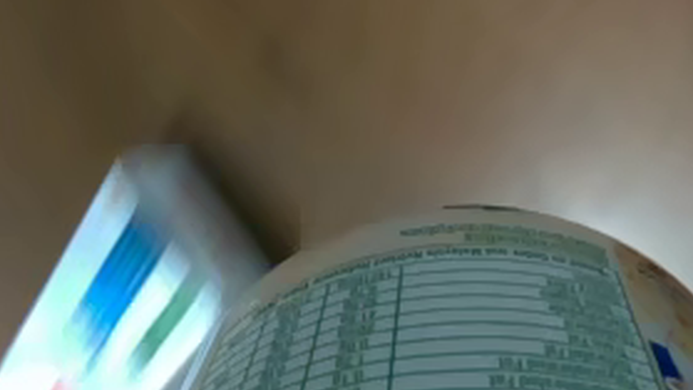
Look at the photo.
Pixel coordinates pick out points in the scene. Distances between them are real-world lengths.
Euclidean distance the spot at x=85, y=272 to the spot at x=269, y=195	57 mm
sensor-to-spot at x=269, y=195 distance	212 mm
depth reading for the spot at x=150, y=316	216 mm
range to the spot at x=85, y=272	227 mm
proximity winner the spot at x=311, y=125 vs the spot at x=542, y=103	The spot at x=542, y=103
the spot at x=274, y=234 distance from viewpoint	213 mm
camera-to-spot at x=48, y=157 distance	266 mm
